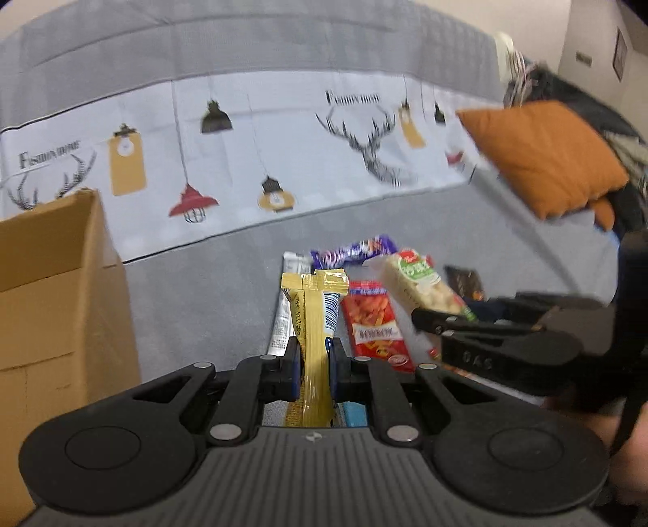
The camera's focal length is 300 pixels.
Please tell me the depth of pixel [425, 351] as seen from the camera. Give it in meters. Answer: Estimated at 0.315 meters.
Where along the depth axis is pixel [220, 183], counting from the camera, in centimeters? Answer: 45.6 centimeters from the camera.
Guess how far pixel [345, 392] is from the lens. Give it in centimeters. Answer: Estimated at 9.8 centimeters.
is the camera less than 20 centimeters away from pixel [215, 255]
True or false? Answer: False
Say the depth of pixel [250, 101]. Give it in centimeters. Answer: Pixel [250, 101] sits about 47.9 centimeters away.
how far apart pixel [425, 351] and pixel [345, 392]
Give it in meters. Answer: Roughly 0.248 meters in a straight line.
